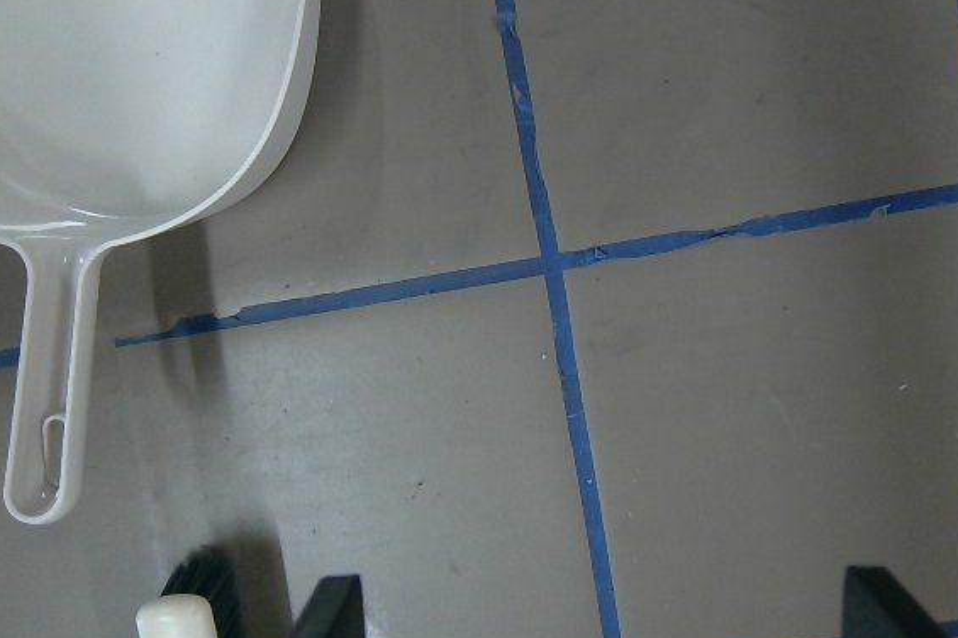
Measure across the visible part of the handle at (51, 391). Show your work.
Actual size ≈ 13.3 cm
Endpoints: (45, 522), (60, 241)
Size in pixels = sqrt((60 - 45)^2 + (522 - 241)^2) = 281 px
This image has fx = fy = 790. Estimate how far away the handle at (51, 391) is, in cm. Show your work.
Distance from the camera = focal length * actual size / size in pixels = 790 * 13.3 / 281 = 37.4 cm
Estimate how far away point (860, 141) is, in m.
0.418
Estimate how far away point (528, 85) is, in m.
0.421
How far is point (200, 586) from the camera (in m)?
0.427
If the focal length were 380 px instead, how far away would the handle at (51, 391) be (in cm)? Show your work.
Distance from the camera = focal length * actual size / size in pixels = 380 * 13.3 / 281 = 18.0 cm
